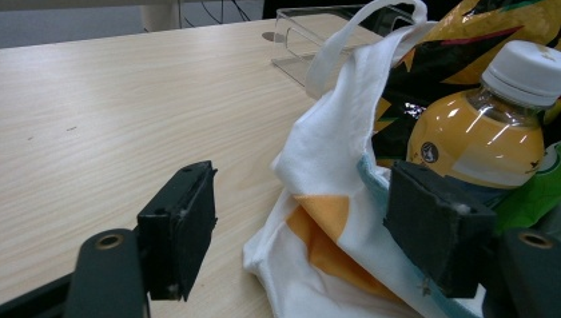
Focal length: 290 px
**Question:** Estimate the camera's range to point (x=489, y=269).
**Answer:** 6.7 centimeters

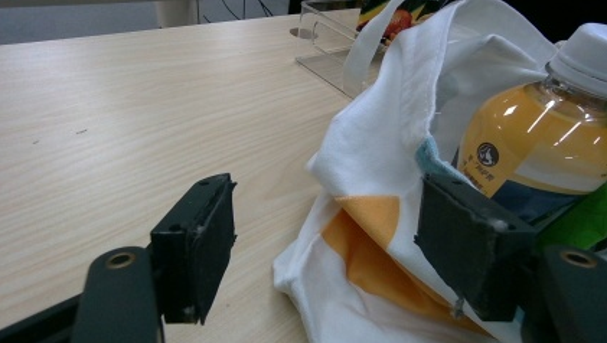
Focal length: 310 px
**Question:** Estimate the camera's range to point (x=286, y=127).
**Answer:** 32.8 centimeters

